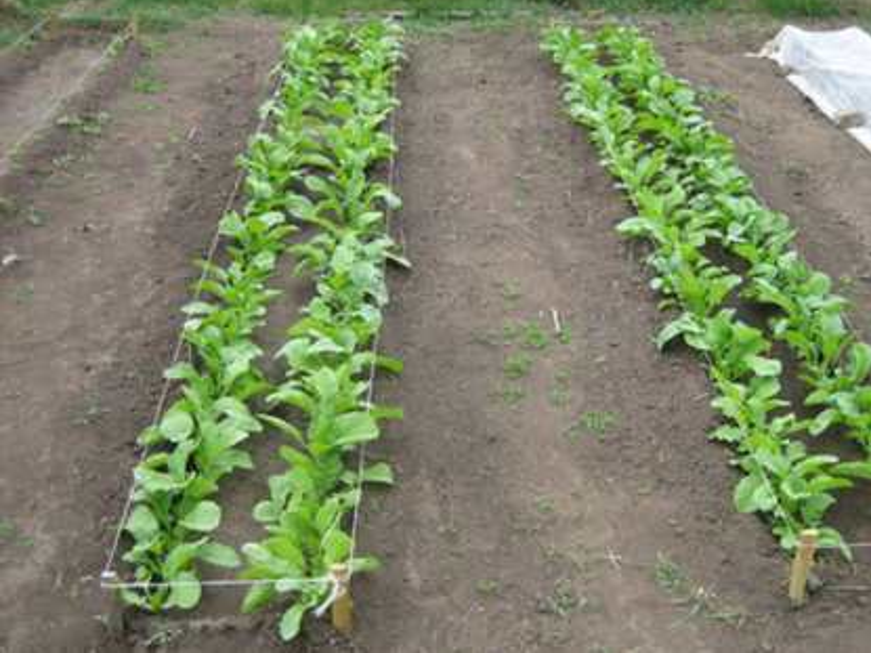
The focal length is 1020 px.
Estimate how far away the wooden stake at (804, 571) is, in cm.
403.5
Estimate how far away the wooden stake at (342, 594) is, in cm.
385.4
